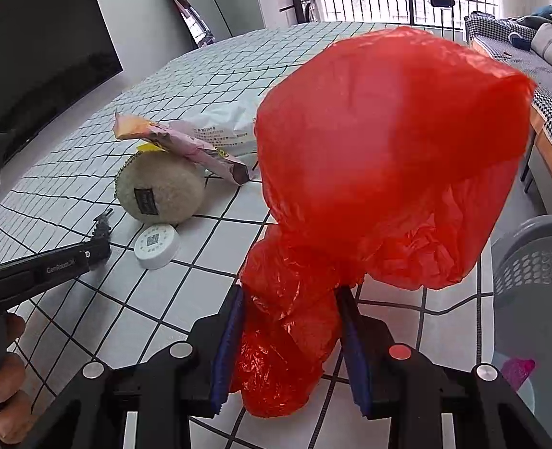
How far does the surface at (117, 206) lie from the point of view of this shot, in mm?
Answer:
288mm
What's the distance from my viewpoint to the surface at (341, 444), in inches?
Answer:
4.2in
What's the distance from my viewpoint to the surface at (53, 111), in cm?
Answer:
105.8cm
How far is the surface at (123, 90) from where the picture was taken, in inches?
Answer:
58.7in
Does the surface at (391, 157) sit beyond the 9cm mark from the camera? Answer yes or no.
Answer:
no
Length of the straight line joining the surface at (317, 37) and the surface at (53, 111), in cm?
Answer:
126.5cm
